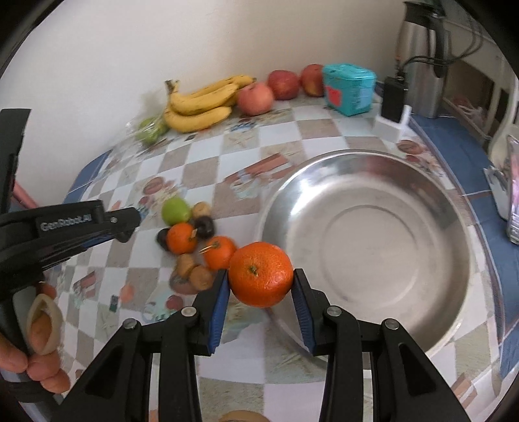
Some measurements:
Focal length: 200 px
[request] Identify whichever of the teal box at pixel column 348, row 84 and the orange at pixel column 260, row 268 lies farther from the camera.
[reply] teal box
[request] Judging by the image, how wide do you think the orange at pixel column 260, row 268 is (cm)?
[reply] 3.7
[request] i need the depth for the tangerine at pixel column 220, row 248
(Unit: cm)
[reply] 18.6
